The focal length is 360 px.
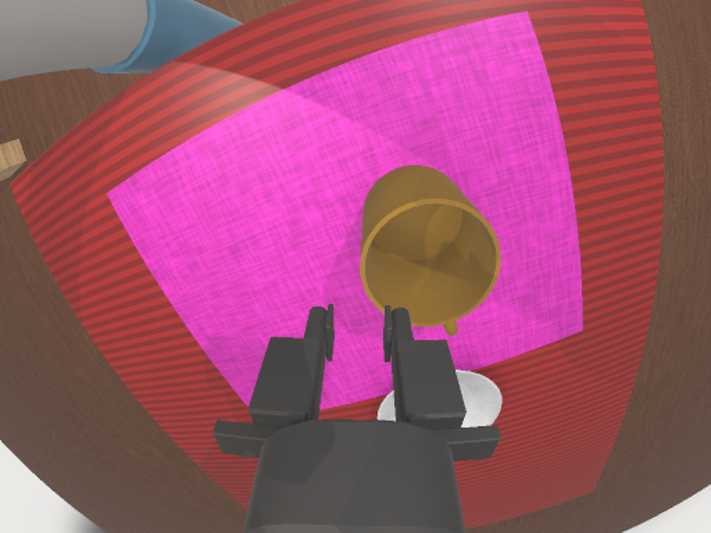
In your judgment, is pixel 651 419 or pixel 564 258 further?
pixel 651 419

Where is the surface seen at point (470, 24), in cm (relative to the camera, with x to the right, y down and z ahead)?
(8.8, -18.6, 22.3)

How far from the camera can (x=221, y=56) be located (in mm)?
240

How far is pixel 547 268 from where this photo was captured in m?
0.32

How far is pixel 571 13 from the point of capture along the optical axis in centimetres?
20.7

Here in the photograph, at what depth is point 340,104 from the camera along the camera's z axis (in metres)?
0.26

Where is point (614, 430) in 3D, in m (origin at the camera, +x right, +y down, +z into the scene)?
(0.433, 0.275, 0.447)

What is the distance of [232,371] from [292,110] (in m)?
0.29

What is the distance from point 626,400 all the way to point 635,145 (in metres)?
0.39

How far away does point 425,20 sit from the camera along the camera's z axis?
22.4cm

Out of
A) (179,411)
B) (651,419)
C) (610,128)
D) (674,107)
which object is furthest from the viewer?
(651,419)

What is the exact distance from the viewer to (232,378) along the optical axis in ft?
1.30

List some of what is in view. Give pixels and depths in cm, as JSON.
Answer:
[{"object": "mug", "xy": [427, 247], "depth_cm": 30.7}]

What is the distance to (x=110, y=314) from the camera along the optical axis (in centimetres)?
36.5

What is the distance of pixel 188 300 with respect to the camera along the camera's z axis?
348 mm

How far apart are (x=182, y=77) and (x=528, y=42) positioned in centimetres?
28.4

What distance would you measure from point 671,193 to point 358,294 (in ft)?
4.04

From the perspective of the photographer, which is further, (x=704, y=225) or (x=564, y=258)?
(x=704, y=225)
